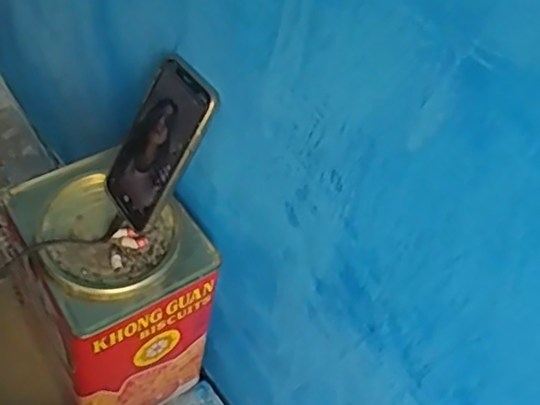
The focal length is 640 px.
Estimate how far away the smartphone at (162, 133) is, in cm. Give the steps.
Edge pixels: (197, 72), (123, 219)
Real span parallel to the image plane: about 13.7 cm
Span in pixels = sqrt((197 - 123)^2 + (219 - 72)^2) = 165 px
Distance = focal length * real span / span in pixels = 640 * 13.7 / 165 = 53.1 cm
